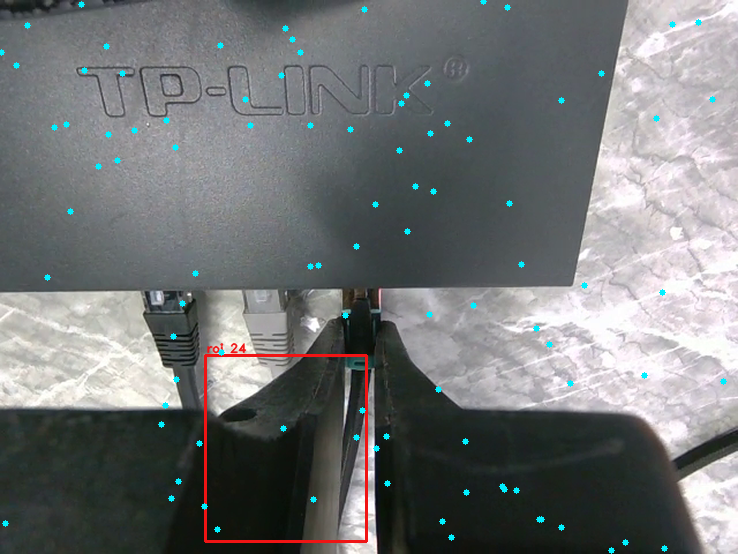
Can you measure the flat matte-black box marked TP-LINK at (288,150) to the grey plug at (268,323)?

2.2 inches

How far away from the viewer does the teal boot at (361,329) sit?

5.2 inches

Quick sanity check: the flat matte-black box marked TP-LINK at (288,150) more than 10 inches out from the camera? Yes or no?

no

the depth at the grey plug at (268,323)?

5.4 inches

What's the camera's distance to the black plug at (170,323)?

5.4 inches

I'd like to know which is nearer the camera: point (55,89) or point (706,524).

point (55,89)

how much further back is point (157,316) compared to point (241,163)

1.1 inches

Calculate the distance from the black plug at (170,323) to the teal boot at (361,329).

2.3 inches

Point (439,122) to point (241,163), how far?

1.9 inches

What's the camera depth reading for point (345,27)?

3.8 inches

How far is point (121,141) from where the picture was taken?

4.2 inches

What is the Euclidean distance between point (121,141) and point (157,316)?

2.1 inches

